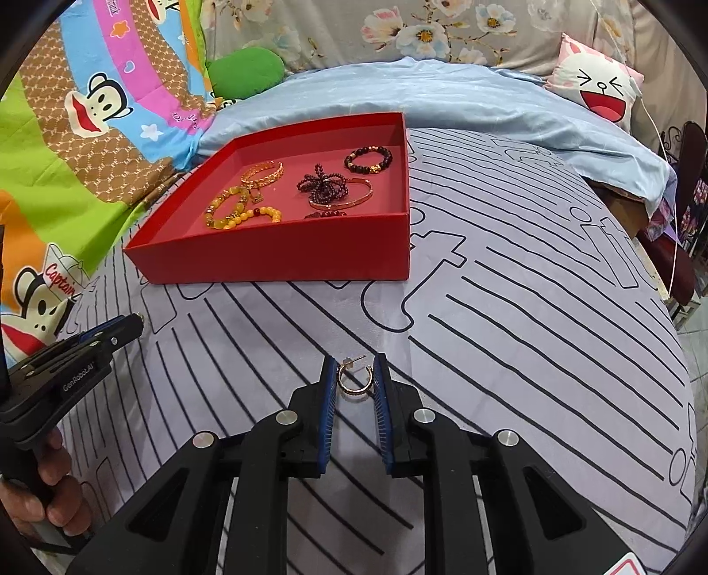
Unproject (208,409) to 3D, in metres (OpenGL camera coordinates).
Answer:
(-0.087, -0.066, -0.136)

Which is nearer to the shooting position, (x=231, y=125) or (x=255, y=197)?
(x=255, y=197)

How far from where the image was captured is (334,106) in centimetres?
41.1

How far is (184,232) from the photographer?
256 mm

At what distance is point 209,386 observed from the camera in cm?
14.6

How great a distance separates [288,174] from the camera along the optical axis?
301mm

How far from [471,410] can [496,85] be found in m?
0.895

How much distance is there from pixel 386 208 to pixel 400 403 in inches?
7.05

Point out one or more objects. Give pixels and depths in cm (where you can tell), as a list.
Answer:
- white cartoon pillow (597,89)
- light blue sheet (465,102): 37.8 cm

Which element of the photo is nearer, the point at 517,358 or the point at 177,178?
the point at 517,358

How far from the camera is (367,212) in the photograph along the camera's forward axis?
0.735ft

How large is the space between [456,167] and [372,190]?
10.5 cm

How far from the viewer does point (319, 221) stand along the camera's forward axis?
0.458 ft

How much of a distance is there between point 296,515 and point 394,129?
14.88 inches

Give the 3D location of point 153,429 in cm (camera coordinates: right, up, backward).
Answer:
(-13.3, -8.7, -12.8)

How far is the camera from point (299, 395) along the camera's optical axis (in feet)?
0.295

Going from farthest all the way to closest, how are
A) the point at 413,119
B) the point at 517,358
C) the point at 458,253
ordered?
1. the point at 413,119
2. the point at 458,253
3. the point at 517,358

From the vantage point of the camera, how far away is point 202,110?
563mm
